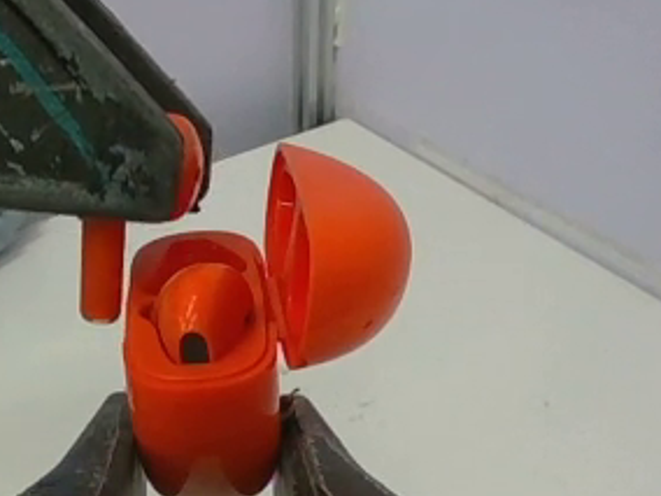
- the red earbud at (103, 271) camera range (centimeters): 13.1
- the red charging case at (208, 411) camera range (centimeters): 11.2
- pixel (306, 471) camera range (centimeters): 10.8
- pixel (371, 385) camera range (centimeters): 59.5
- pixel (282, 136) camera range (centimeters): 94.4
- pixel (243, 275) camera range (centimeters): 12.2
